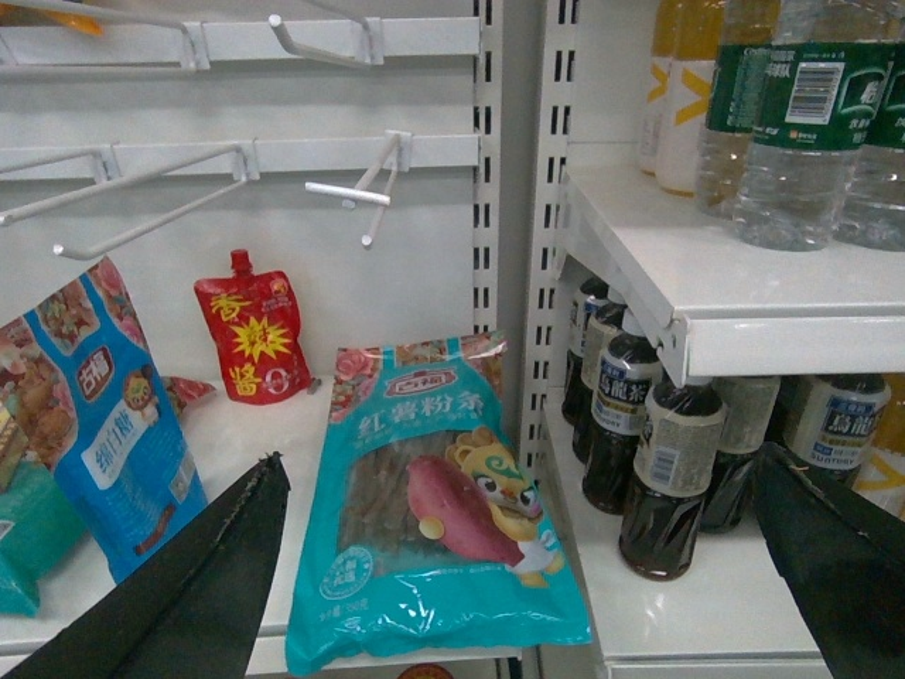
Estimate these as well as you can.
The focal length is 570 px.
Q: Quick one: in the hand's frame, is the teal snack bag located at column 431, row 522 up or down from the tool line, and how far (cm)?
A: Down: 25.7cm
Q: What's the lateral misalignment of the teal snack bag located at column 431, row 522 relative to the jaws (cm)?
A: Left: 3.2cm
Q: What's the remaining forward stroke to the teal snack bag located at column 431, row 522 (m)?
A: About 0.226m
